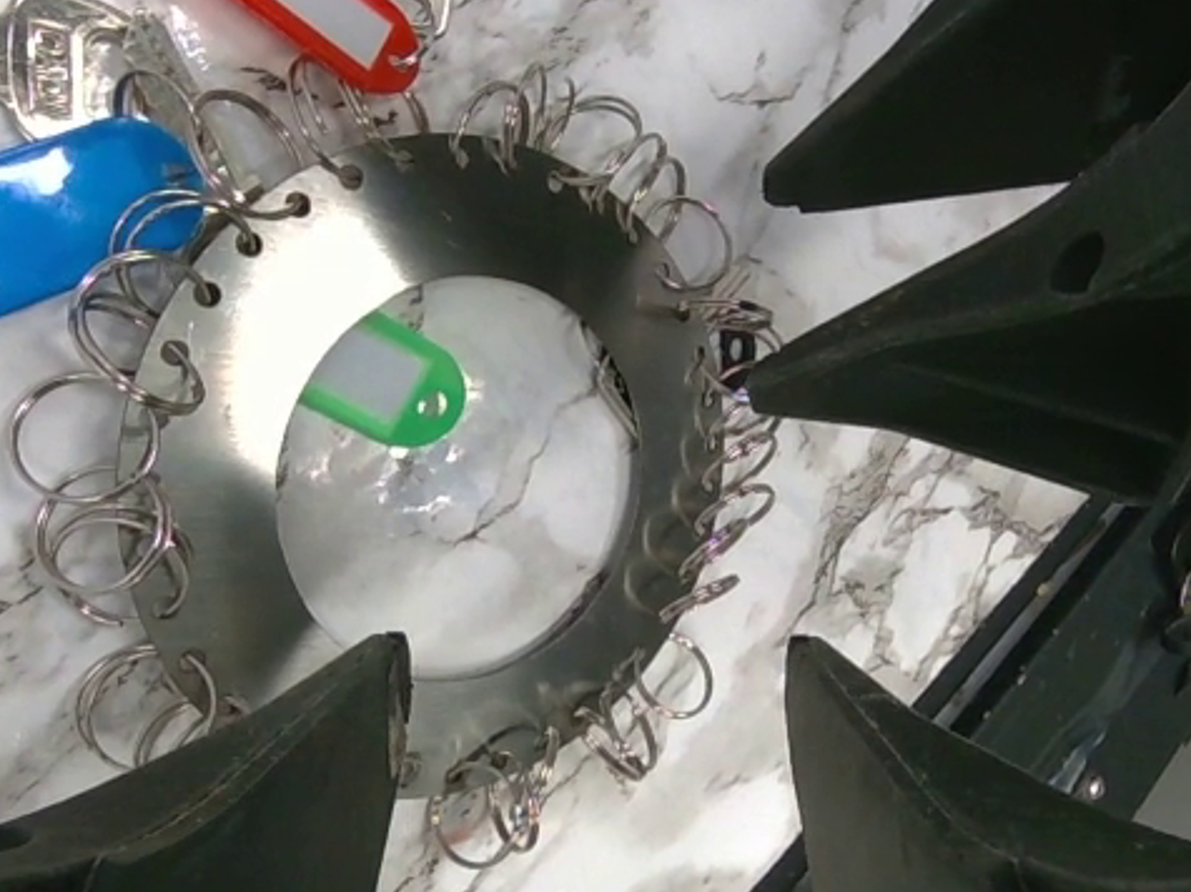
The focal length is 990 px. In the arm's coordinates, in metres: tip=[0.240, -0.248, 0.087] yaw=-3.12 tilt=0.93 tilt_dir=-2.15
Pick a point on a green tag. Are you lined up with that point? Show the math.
Green tag: pixel (384, 384)
Spot straight below the gripper: (397, 583)
Error right in the picture ≈ -0.003 m
Error up in the picture ≈ 0.042 m
Picture right, in the arm's axes = (cos(yaw), sin(yaw)) = (cos(-3.12), sin(-3.12)) = (-1.000, -0.022)
Picture up, in the arm's axes = (-sin(yaw), cos(yaw)) = (0.022, -1.000)
Move = error right × picture right + error up × picture up = -0.003 × (-1.000, -0.022) + 0.042 × (0.022, -1.000) = (0.004, -0.042) m
Target = tip + move = (0.240, -0.248) + (0.004, -0.042) = (0.244, -0.290) m
Length of the move = √(0.004² + (-0.042)²) = 0.042 m
Lined up (within 0.02 m)? 0.042 ≥ 0.02, so no
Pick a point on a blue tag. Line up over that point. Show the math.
Blue tag: pixel (16, 219)
Spot straight below the gripper: (397, 583)
Error right in the picture ≈ -0.065 m
Error up in the picture ≈ 0.068 m
Picture right, in the arm's axes = (cos(yaw), sin(yaw)) = (cos(-3.12), sin(-3.12)) = (-1.000, -0.022)
Picture up, in the arm's axes = (-sin(yaw), cos(yaw)) = (0.022, -1.000)
Move = error right × picture right + error up × picture up = -0.065 × (-1.000, -0.022) + 0.068 × (0.022, -1.000) = (0.066, -0.067) m
Target = tip + move = (0.240, -0.248) + (0.066, -0.067) = (0.306, -0.315) m
Length of the move = √(0.066² + (-0.067)²) = 0.094 m
Lined up to begin with (within 0.02 m)? 0.094 ≥ 0.02, so no
